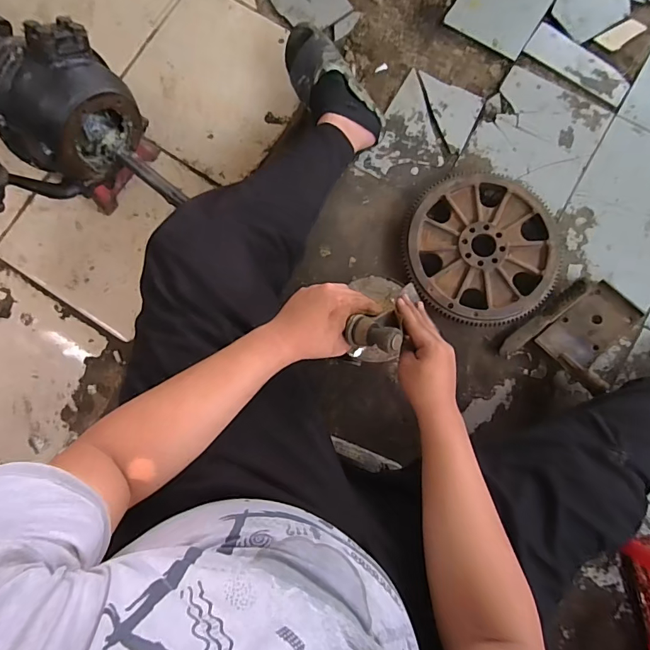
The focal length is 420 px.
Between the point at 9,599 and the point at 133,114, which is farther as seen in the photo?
the point at 133,114

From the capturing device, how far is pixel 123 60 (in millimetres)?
930

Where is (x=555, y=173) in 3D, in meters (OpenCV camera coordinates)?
(0.480, -0.315, 0.876)

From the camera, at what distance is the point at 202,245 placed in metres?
0.568

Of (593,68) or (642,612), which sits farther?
(593,68)

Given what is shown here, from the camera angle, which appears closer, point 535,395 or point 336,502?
point 336,502

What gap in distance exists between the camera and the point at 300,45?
0.845m

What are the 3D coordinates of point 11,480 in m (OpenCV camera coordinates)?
(-0.235, 0.117, 0.316)

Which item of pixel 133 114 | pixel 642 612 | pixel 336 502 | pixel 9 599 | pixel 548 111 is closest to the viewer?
pixel 9 599

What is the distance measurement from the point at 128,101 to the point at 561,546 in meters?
0.839

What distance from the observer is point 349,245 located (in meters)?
0.884

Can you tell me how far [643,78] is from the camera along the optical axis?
0.885 m

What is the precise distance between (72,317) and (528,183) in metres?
1.005

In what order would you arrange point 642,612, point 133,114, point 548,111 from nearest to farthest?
point 133,114, point 642,612, point 548,111

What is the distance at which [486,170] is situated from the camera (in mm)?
864

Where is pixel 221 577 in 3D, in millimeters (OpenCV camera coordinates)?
(-74, 179, 299)

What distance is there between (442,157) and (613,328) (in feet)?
1.586

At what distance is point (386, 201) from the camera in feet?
2.921

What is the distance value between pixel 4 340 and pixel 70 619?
2.881ft

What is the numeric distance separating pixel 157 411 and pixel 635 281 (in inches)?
35.39

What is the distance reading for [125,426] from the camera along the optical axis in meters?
0.436

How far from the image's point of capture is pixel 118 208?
0.917 m

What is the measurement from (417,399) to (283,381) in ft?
0.584
